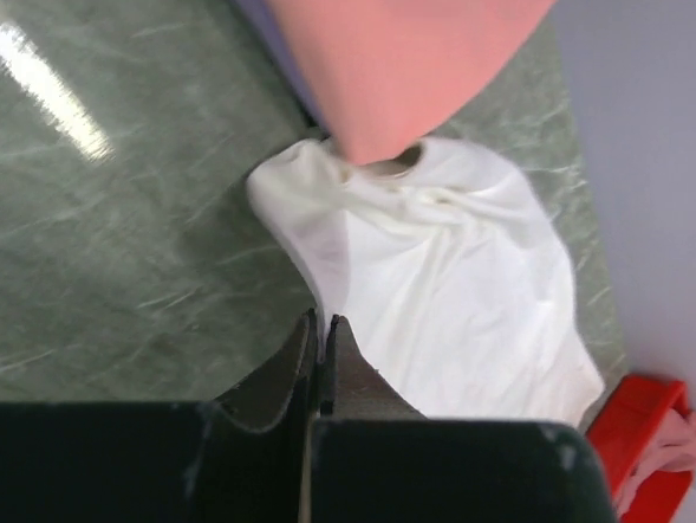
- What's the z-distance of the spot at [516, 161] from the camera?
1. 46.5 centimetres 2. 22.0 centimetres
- 1.
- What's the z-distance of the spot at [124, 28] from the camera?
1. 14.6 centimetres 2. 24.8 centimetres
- 2.
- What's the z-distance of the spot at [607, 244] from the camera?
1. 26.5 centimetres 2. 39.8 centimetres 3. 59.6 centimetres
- 3.
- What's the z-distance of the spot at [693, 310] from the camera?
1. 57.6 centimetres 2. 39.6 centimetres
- 1.
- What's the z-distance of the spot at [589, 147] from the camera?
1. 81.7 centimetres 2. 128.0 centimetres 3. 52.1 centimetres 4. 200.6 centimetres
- 3.
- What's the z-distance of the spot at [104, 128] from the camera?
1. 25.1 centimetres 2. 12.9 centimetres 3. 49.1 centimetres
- 1.
